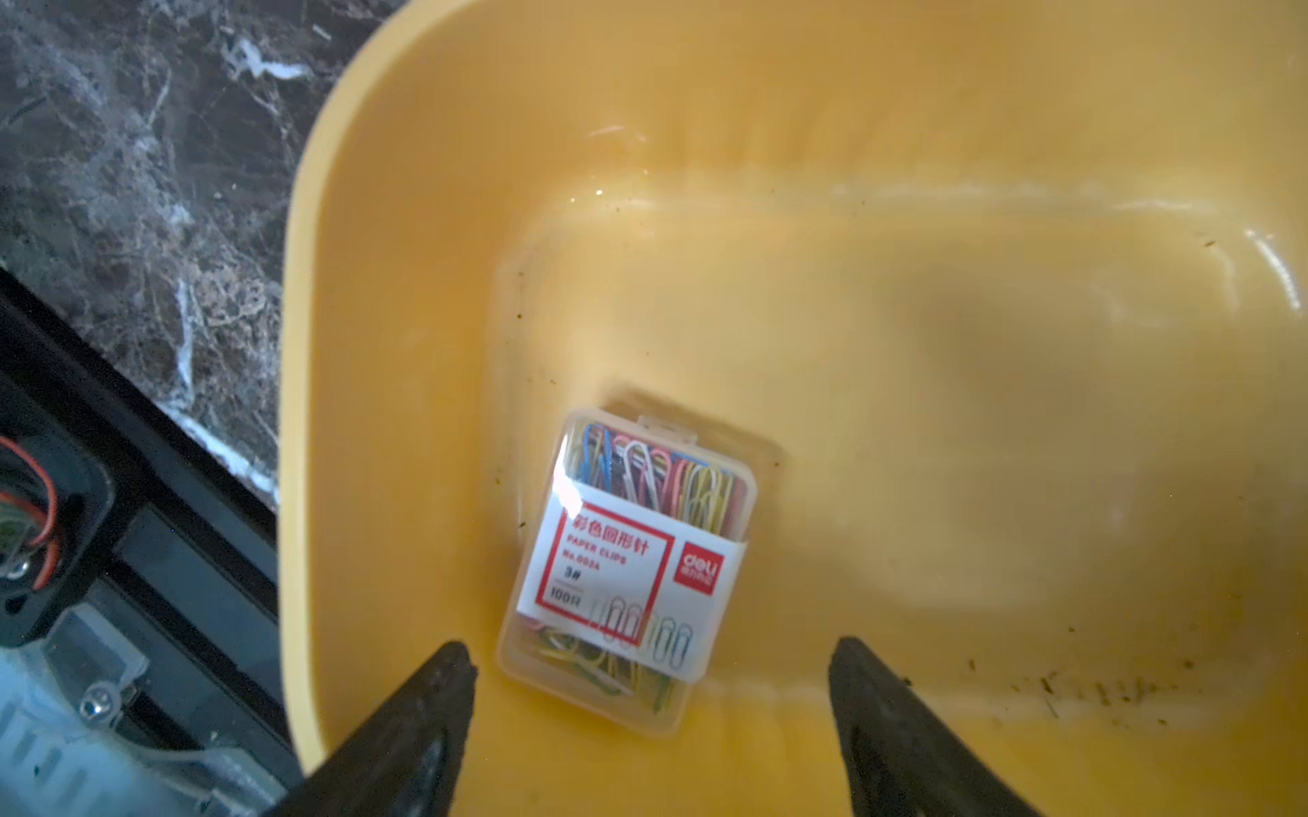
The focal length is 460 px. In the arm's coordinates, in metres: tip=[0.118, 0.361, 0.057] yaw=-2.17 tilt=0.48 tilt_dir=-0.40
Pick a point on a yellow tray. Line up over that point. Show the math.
Yellow tray: at (924, 242)
Where the gripper would land: (662, 625)
Gap right in the picture ≈ 0.072 m
Gap up in the picture ≈ 0.095 m
Picture right, in the arm's axes = (cos(yaw), sin(yaw)) = (cos(-2.17), sin(-2.17)) = (-0.564, -0.826)
Picture up, in the arm's axes = (-sin(yaw), cos(yaw)) = (0.826, -0.564)
Move = gap right · picture right + gap up · picture up = 0.072 · (-0.564, -0.826) + 0.095 · (0.826, -0.564) = (0.038, -0.113) m
Goal = tip + move = (0.118, 0.361) + (0.038, -0.113) = (0.156, 0.248) m
Distance to move = √(0.038² + (-0.113)²) = 0.119 m
Lined up before moving (within 0.02 m)? 0.119 ≥ 0.02, so no
